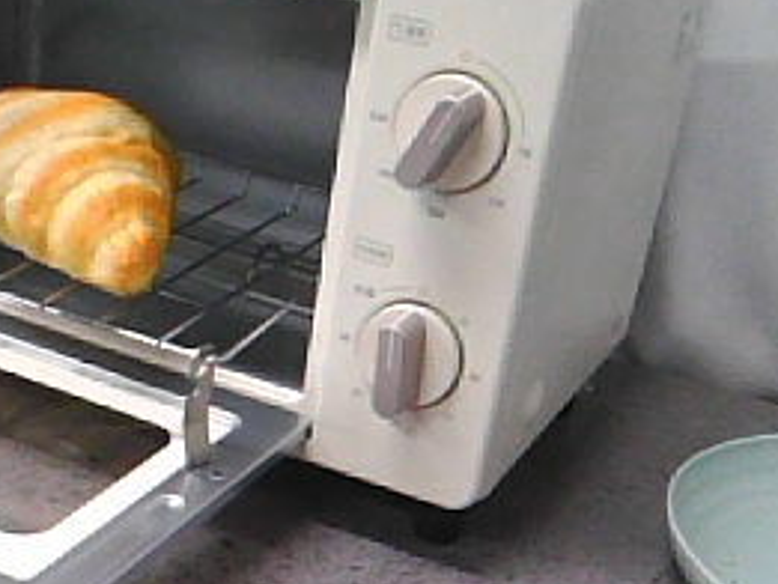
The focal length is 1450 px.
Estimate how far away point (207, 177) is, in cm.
75.2
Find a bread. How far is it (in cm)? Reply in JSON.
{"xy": [67, 171], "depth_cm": 51.3}
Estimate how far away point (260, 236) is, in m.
0.698
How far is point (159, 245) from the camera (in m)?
0.509
